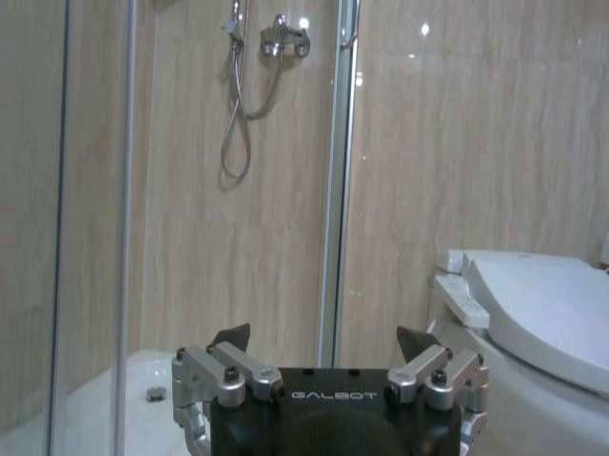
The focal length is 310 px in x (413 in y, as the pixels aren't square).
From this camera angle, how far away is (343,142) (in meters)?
0.922

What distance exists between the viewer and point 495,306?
0.819 m

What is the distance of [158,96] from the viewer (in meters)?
1.343

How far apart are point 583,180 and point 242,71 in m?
1.454

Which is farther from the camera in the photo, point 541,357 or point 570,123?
point 570,123

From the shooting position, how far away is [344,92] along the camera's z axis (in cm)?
92.1

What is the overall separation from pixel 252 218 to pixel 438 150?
801 mm

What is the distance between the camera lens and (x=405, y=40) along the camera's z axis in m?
1.313

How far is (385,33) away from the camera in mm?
1317

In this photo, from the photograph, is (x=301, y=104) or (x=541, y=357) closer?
(x=541, y=357)

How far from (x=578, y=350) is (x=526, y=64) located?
3.320 feet

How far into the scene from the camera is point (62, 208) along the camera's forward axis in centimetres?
66.7

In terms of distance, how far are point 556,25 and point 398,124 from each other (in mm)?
717

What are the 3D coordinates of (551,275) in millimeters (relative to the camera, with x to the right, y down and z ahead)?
(716, 103, 915)

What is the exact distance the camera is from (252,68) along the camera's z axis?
133.4 cm

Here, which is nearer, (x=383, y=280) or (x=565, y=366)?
(x=565, y=366)

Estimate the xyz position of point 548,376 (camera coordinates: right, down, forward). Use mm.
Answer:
(528, 243, 682)

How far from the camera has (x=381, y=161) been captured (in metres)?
1.300

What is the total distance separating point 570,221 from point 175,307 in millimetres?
1655

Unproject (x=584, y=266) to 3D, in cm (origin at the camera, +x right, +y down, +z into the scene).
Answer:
(86.1, 8.7, 96.8)

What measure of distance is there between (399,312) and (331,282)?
0.483m
